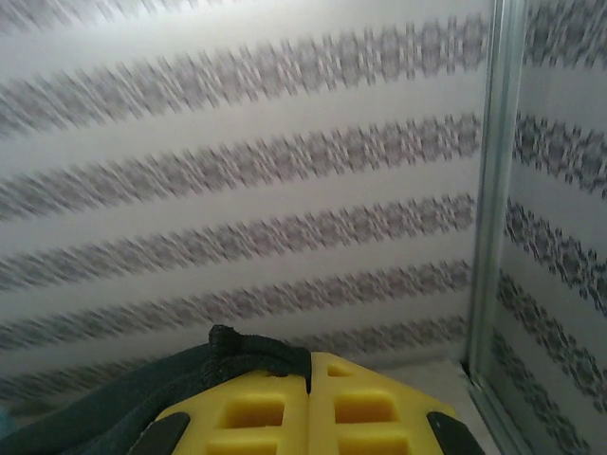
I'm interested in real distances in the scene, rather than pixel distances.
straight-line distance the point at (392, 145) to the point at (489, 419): 52 centimeters
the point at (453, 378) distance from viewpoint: 74 centimeters
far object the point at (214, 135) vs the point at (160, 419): the point at (214, 135)
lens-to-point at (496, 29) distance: 52 centimeters
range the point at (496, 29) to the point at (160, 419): 63 centimeters
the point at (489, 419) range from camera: 66 centimeters
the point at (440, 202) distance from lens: 65 centimeters
